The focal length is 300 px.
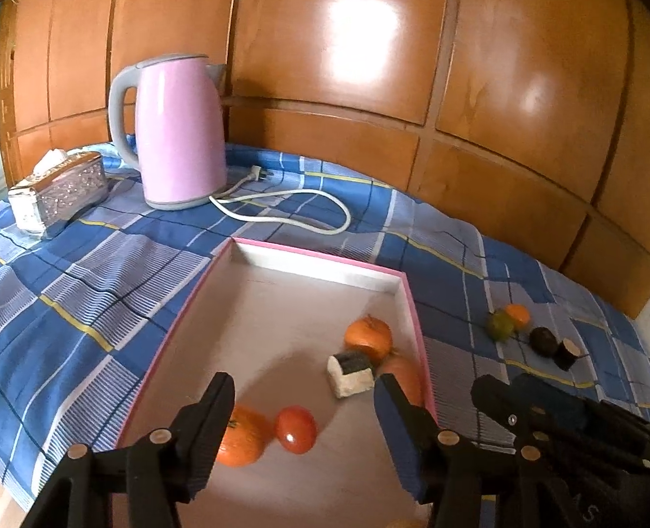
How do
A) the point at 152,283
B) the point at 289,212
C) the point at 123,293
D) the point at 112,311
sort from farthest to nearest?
the point at 289,212 > the point at 152,283 > the point at 123,293 > the point at 112,311

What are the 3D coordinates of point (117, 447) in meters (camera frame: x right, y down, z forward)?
(-0.111, 0.095, 0.107)

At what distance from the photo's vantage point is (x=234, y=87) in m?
0.491

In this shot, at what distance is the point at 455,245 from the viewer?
1.360ft

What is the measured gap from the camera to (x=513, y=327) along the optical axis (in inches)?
11.13

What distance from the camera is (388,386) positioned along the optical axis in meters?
0.101

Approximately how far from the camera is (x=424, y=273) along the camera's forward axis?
0.368 m

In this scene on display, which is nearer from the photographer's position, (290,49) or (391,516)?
(391,516)

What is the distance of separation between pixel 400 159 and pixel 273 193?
23.2 cm

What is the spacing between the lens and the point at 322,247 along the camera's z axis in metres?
0.355

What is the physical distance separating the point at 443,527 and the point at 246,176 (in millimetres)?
551

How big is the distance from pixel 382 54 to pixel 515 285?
0.422 metres

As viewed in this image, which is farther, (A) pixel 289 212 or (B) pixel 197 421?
(A) pixel 289 212

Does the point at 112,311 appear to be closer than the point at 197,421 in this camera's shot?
No

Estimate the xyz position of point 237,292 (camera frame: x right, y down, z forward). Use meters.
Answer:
(-0.082, 0.026, 0.271)

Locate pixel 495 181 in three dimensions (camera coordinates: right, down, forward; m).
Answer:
(0.314, -0.159, 0.468)

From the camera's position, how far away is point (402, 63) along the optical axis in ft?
1.339

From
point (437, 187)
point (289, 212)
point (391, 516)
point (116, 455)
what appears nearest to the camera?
point (116, 455)

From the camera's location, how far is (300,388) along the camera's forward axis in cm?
19.9

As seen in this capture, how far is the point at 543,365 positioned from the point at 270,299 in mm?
326

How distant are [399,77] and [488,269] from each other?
343mm

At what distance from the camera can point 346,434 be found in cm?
17.4

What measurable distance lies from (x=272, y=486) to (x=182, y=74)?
460mm
